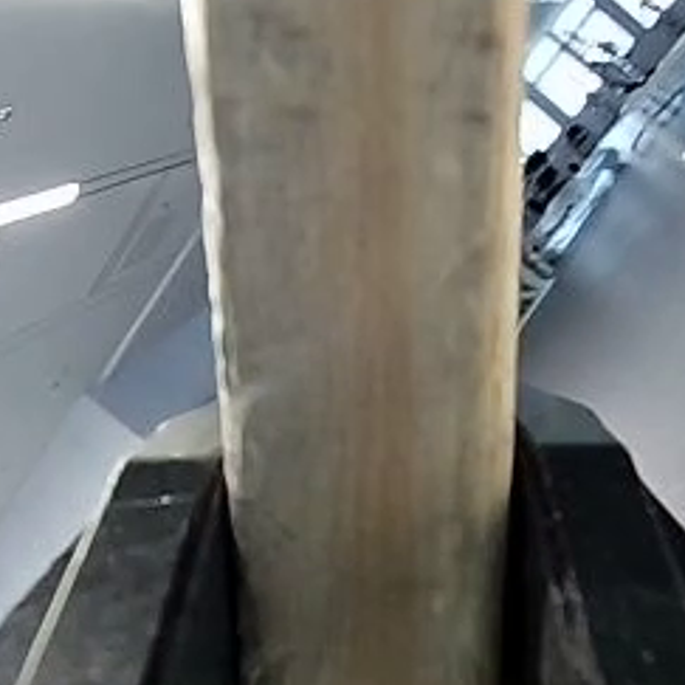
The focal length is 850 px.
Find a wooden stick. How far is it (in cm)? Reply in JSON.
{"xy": [356, 35], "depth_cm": 6.3}
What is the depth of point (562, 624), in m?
0.06
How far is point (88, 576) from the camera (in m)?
0.07
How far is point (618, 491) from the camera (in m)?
0.07
